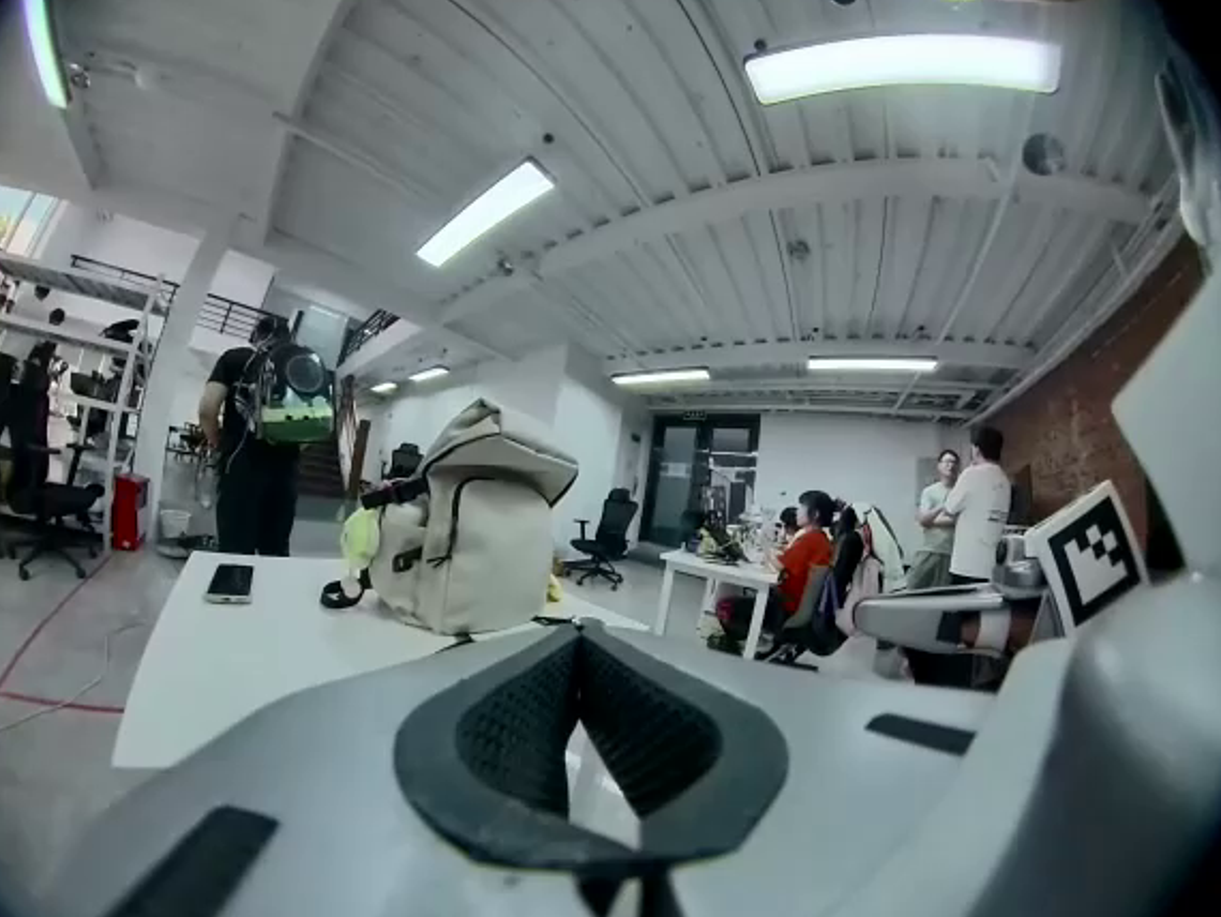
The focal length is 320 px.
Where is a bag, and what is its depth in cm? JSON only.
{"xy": [465, 530], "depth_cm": 49.2}
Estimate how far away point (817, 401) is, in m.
3.782
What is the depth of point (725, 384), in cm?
404.2
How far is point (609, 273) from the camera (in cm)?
251.3
